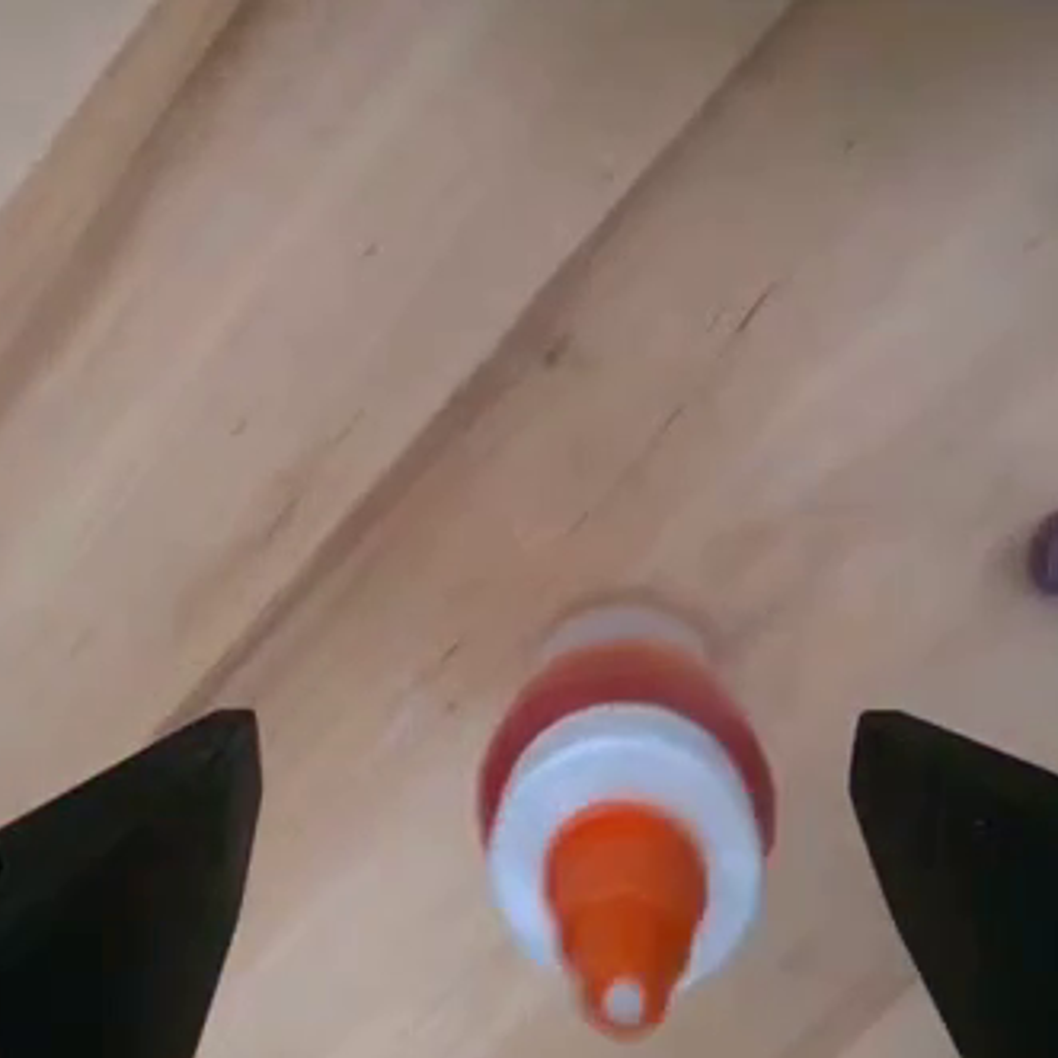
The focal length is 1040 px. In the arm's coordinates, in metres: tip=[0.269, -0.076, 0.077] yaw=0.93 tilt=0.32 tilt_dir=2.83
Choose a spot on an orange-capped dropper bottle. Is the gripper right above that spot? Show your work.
Orange-capped dropper bottle: pixel (621, 839)
Spot straight below the gripper: (564, 764)
Error right in the image ≈ 0.006 m
Error up in the image ≈ -0.004 m
Image right, in the arm's axes = (cos(yaw), sin(yaw)) = (cos(0.93), sin(0.93)) = (0.598, 0.802)
Image up, in the arm's axes = (-sin(yaw), cos(yaw)) = (-0.802, 0.598)
Move = error right · image right + error up · image up = 0.006 · (0.598, 0.802) + (-0.004) · (-0.802, 0.598) = (0.007, 0.002) m
New position = tip + move = (0.269, -0.076) + (0.007, 0.002) = (0.276, -0.074) m
Length of the move = √(0.007² + 0.002²) = 0.007 m
Lined up (within 0.02 m)? 0.007 < 0.02, so yes
